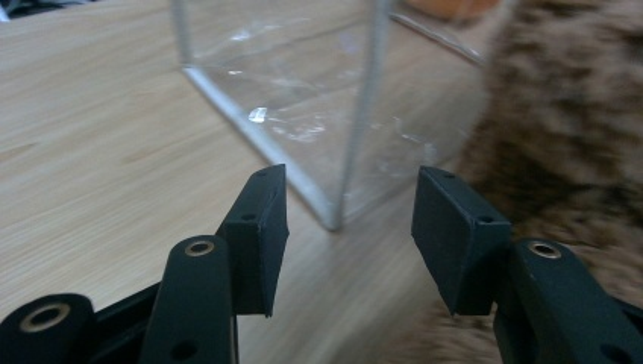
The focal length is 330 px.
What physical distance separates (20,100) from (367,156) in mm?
261

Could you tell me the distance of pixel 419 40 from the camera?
0.353 metres

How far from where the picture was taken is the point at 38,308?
0.054m

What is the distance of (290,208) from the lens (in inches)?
7.88

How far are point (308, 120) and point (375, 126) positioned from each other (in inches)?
2.04

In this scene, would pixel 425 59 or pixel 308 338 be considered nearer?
pixel 308 338

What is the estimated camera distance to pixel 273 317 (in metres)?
0.158

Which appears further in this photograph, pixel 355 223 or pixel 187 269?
pixel 355 223

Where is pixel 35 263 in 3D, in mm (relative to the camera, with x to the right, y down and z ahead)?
(-146, 41, 166)

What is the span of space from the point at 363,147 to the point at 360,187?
0.037 meters

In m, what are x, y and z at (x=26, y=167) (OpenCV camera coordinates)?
(-0.185, -0.009, 0.205)

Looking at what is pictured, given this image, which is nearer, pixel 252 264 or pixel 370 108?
pixel 252 264

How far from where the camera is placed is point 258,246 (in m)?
0.075

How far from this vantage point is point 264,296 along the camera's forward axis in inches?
3.09

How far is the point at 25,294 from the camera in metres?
0.156

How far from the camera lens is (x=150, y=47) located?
30.5 cm

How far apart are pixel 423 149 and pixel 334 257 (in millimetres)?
113
